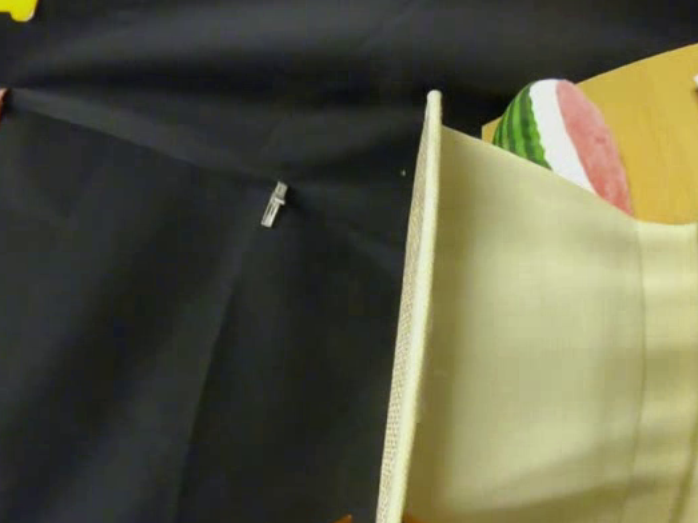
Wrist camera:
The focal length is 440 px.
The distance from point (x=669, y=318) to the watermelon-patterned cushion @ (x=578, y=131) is 28.2 cm.
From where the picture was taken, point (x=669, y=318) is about 25.0 cm away.
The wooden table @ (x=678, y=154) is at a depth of 41.7 cm.
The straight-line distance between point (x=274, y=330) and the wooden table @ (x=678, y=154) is 76.4 cm.
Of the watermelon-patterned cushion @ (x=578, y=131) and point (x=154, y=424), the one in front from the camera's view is the watermelon-patterned cushion @ (x=578, y=131).
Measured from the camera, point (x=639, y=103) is 48.9 cm away.
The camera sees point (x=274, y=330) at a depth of 84.1 cm.
